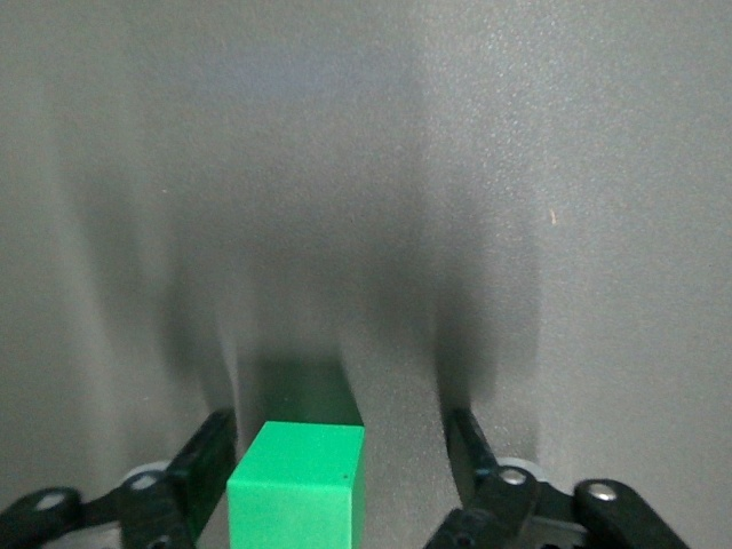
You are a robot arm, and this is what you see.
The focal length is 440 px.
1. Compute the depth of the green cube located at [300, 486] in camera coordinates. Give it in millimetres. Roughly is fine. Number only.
119
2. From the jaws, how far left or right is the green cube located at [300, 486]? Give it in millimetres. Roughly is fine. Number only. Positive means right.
-8
